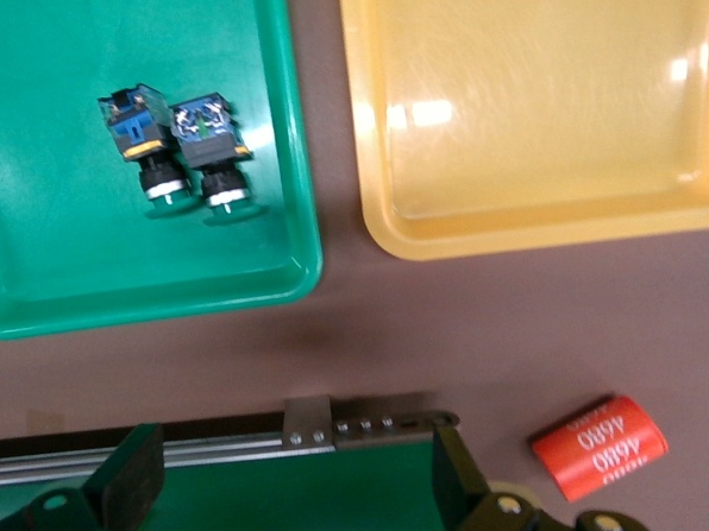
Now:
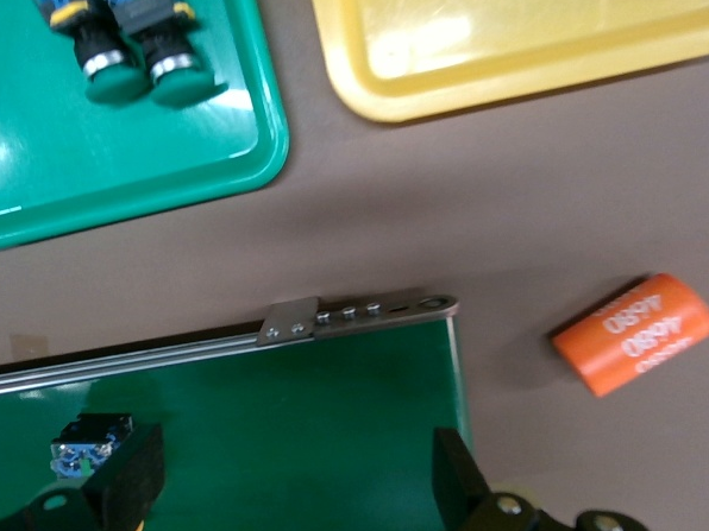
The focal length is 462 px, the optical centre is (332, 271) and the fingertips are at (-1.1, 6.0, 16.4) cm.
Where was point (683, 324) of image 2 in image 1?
[640, 446]
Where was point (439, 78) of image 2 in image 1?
[452, 228]
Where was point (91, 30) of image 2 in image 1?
[158, 161]
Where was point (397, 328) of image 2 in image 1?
[410, 444]
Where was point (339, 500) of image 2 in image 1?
out of view
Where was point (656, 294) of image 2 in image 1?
[619, 416]
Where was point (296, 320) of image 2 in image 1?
[315, 424]
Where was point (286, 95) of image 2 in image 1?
[322, 227]
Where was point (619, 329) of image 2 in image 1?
[590, 445]
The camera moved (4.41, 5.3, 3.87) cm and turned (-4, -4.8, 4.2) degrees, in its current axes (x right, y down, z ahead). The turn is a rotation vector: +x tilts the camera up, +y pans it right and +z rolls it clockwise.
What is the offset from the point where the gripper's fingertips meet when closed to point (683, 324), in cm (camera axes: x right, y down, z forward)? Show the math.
Same point in image 1: (640, 446)
Lens distortion: small
Corrected for the turn = (640, 446) rotated by (4, 4.8, -4.2) degrees = (703, 395)
Parallax in y = 395 - 324 = 71 px
Pixels from centre = 395 - 271 = 124 px
Depth = (focal length * move down - pixels from centre * move ahead) / parallax = (462 * 5.3 - 124 * 3.87) / 71 = (2448.6 - 479.88) / 71 = 1968.72 / 71 = 27.7 cm
Right of the camera ≈ 21.3 cm
Down from the camera ≈ 3.2 cm
Offset = (right, down, depth) - fingertips = (21.3, 3.2, 27.7) - (-1.1, 6.0, 16.4) = (22.4, -2.8, 11.3) cm
Between the fingers? no
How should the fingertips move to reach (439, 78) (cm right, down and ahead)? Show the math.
Same point in image 1: (452, 228)
Lens distortion: small
Corrected for the turn = (452, 228) rotated by (4, 4.8, -4.2) degrees = (491, 183)
Parallax in y = 183 - 78 = 105 px
Pixels from centre = 183 - 271 = -88 px
Depth = (focal length * move down - pixels from centre * move ahead) / parallax = (462 * 5.3 - (-88) * 3.87) / 105 = (2448.6 - (-340.56)) / 105 = 2789.16 / 105 = 26.6 cm
Right of the camera = (x - centre x) * depth / focal length = (439 - 332) * 26.6 / 462 = 6.2 cm
Down from the camera = (y - centre y) * depth / focal length = (78 - 271) * 26.6 / 462 = -11.1 cm
Offset = (right, down, depth) - fingertips = (6.2, -11.1, 26.6) - (-1.1, 6.0, 16.4) = (7.3, -17.1, 10.2) cm
Between the fingers? no
